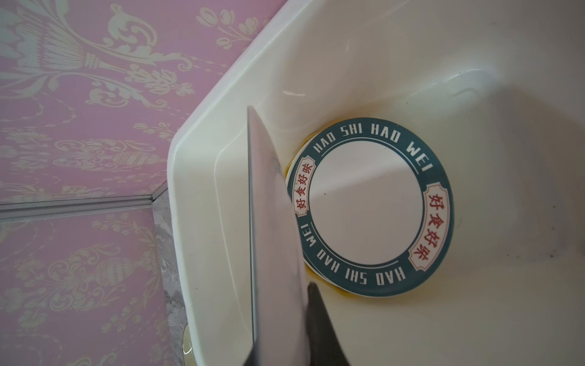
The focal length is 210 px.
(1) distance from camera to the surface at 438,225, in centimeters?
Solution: That's 18.6 cm.
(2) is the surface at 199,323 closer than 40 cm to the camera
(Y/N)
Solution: Y.
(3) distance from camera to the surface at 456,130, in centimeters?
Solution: Around 21.3 cm.
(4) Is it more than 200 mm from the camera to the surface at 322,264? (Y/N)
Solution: Y.
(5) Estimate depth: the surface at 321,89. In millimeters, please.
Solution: Estimated at 192 mm.
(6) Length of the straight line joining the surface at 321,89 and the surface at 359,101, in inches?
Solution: It's about 2.5 in.
